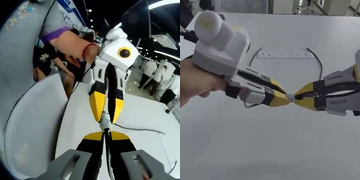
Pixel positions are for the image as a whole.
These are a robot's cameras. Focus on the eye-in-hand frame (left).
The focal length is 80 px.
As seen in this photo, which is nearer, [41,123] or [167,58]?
[41,123]

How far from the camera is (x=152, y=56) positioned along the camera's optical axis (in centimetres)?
385.4

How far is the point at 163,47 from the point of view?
102.09 inches

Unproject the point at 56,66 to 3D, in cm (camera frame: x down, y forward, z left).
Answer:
(-38.2, 121.5, 56.4)

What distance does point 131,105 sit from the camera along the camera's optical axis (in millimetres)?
542

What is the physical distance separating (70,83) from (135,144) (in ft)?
3.339

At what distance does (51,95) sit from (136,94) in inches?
115.02

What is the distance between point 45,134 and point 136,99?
711mm

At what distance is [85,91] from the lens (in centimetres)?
55.7

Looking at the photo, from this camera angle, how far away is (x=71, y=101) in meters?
0.446

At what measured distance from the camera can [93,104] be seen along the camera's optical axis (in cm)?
14.5

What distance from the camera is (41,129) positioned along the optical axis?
0.223m

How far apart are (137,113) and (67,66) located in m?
1.425

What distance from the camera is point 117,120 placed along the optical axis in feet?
1.287

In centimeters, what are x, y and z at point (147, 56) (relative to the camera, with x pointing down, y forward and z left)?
(-240.7, 413.2, -383.6)

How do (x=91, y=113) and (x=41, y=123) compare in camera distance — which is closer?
(x=41, y=123)

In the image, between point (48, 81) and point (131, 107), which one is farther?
point (131, 107)
